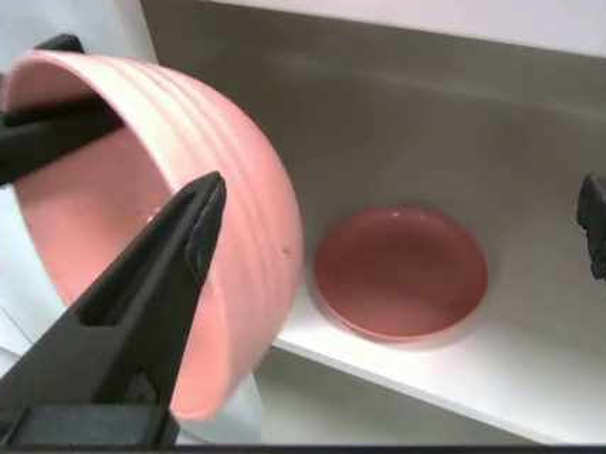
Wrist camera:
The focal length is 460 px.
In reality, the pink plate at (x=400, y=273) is 16.0 centimeters wide.
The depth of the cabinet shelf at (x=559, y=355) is 36.6 centimeters.
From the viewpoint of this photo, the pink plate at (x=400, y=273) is 43.1 centimeters away.
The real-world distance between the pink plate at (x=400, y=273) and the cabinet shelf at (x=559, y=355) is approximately 14.9 centimeters.
